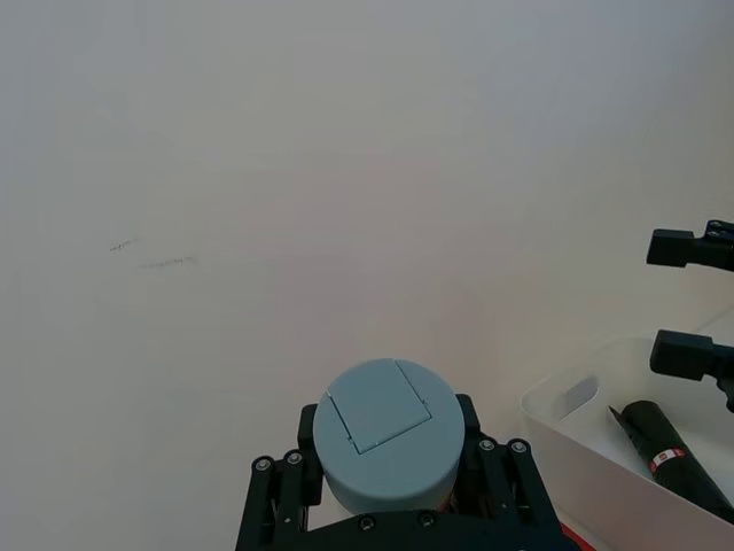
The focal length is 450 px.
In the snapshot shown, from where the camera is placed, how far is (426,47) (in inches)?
16.69

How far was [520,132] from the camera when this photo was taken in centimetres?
49.1

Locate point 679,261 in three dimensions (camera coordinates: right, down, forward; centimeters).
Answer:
(16.6, -0.4, 23.9)

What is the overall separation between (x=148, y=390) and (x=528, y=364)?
1.378ft

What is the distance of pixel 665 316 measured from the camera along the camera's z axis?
0.680m

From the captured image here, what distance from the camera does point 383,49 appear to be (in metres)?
0.406

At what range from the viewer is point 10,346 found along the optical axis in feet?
1.027

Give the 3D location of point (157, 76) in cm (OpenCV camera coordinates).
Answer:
(-15.7, -14.3, 33.2)

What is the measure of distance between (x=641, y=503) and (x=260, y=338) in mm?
336

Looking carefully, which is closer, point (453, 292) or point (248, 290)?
point (248, 290)

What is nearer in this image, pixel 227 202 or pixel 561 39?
pixel 227 202

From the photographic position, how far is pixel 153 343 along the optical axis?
14.01 inches

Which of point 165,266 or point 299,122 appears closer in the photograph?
point 165,266

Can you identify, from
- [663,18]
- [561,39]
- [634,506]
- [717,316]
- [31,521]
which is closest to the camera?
[31,521]

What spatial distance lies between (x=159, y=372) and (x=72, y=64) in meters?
0.232

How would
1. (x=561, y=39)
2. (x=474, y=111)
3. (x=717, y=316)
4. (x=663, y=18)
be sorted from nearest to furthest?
(x=474, y=111)
(x=561, y=39)
(x=663, y=18)
(x=717, y=316)

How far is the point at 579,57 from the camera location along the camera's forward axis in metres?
0.510

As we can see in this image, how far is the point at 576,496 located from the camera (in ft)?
1.383

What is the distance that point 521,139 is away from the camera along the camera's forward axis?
0.492 meters

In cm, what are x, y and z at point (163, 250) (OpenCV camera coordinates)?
(-16.0, -1.4, 35.1)

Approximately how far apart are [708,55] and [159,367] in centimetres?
78.2

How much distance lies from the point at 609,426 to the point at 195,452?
0.470 metres

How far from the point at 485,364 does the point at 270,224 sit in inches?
11.69
